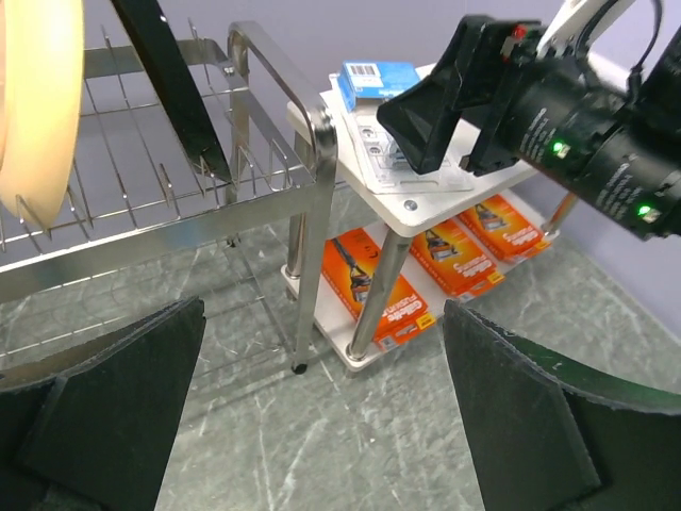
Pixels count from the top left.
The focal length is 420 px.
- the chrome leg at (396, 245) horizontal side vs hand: right
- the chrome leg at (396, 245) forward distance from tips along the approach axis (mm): 172
